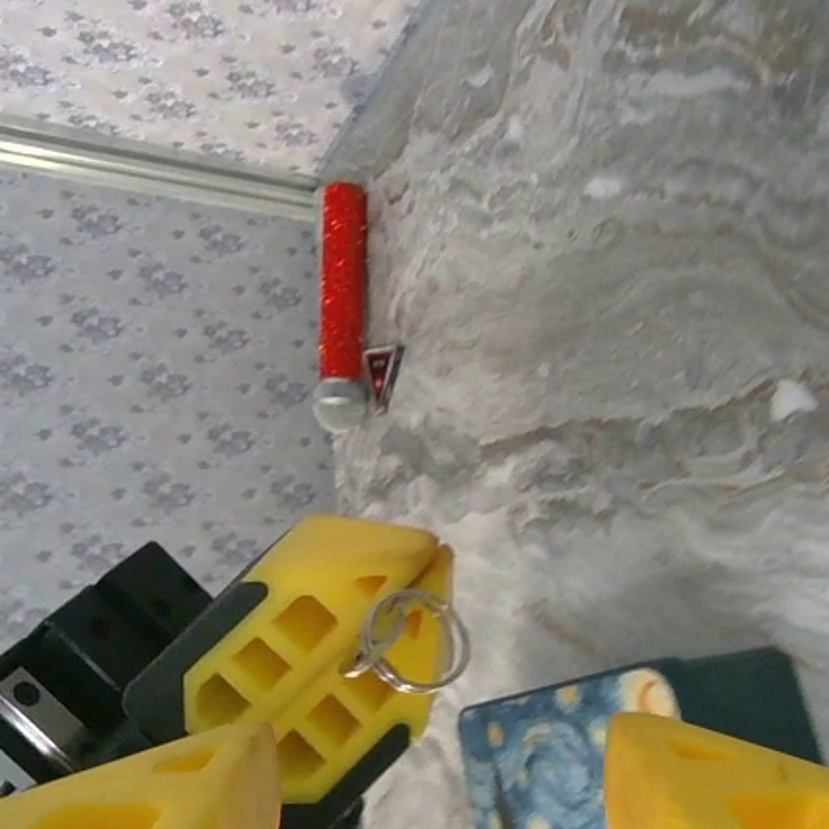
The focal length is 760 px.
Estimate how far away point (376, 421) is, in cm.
70.1
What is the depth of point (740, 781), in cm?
7.2
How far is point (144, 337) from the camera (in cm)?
77.2
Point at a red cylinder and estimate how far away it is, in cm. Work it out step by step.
Position in the image: (343, 252)
Endpoints: (341, 378), (345, 184)
Span in pixels = sqrt((345 - 341)^2 + (378 - 184)^2) = 194 px
True span ≈ 18.2 cm
Distance from the camera = focal length * true span / span in pixels = 760 * 18.2 / 194 = 71.3 cm
